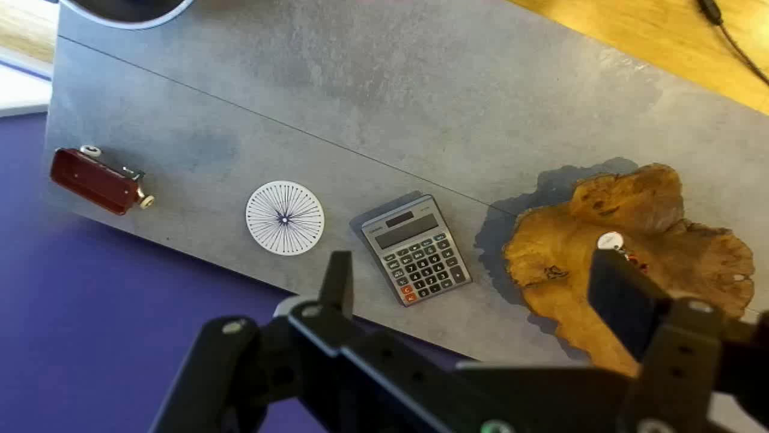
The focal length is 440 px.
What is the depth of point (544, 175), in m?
0.552
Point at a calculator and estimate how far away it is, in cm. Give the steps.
Pixel: (407, 235)
Opposite edges: (383, 267), (451, 236)
Apparent size = √((451 - 383)² + (267 - 236)²) = 75 px
Physical size ≈ 10.1 cm
Distance from the camera = focal length · physical size / apparent size = 440 · 10.1 / 75 = 59.3 cm
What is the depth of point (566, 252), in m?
0.557
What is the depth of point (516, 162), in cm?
54.8
